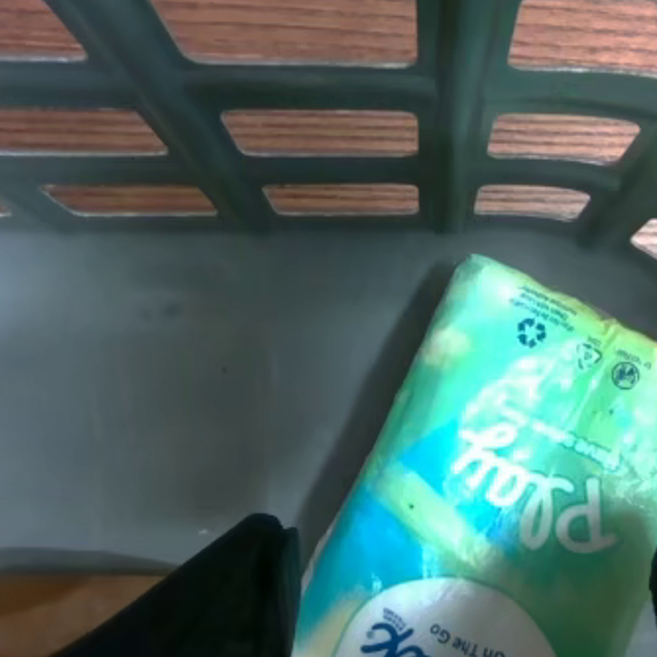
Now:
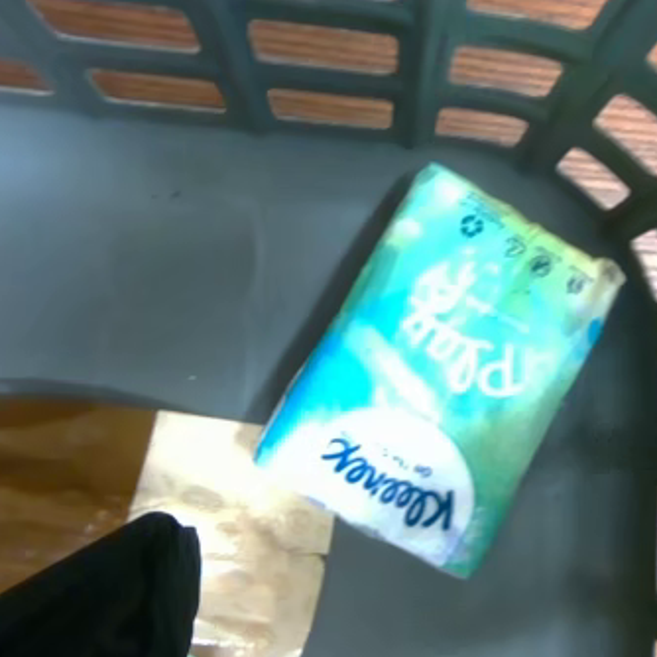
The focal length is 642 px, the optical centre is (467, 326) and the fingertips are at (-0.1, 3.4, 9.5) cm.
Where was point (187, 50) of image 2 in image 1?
[153, 153]
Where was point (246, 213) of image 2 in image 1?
[254, 326]
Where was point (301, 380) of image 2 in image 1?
[330, 547]
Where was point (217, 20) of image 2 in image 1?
[181, 116]
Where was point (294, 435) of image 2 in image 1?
[326, 623]
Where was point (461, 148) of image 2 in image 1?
[506, 227]
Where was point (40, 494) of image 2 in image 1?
out of view
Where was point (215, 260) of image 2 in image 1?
[219, 387]
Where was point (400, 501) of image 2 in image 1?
out of view
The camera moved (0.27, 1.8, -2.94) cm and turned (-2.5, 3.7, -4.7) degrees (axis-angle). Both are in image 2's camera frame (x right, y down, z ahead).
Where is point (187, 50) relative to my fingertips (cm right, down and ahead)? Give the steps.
Same point in image 1: (153, 153)
Lens distortion: small
Without the rotation = (153, 153) rotated by (2.5, -3.7, 4.7) degrees = (112, 88)
Shift in x = 112 − 187 = -75 px
Pixels from centre = 112 − 467 = -355 px
Depth = (focal length × move right − pixels from centre × move ahead) / shift = (642 × 0.27 − (-355) × (-2.94)) / (-75) = (173.34 − 1043.7) / (-75) = -870.36 / (-75) = 11.6 cm
Right of the camera = (x − centre x) × depth / focal length = (187 − 467) × 11.6 / 642 = -5.1 cm
Down from the camera = (y − centre y) × depth / focal length = (50 − 326) × 11.6 / 642 = -5.0 cm
Offset = (right, down, depth) − fingertips = (-5.1, -5.0, 11.6) − (-0.1, 3.4, 9.5) = (-5.0, -8.4, 2.1) cm
Between the fingers? no
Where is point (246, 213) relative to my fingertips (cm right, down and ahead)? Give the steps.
Same point in image 1: (254, 326)
Lens distortion: small
Without the rotation = (254, 326) rotated by (2.5, -3.7, 4.7) degrees = (208, 278)
Shift in y = 278 − 213 = 65 px
Pixels from centre = 278 − 326 = -48 px
Depth = (focal length × move down − pixels from centre × move ahead) / shift = (642 × 1.8 − (-48) × (-2.94)) / 65 = (1155.6 − 141.12) / 65 = 1014.48 / 65 = 15.6 cm
Right of the camera = (x − centre x) × depth / focal length = (246 − 467) × 15.6 / 642 = -5.4 cm
Down from the camera = (y − centre y) × depth / focal length = (213 − 326) × 15.6 / 642 = -2.7 cm
Offset = (right, down, depth) − fingertips = (-5.4, -2.7, 15.6) − (-0.1, 3.4, 9.5) = (-5.3, -6.1, 6.1) cm
Between the fingers? no
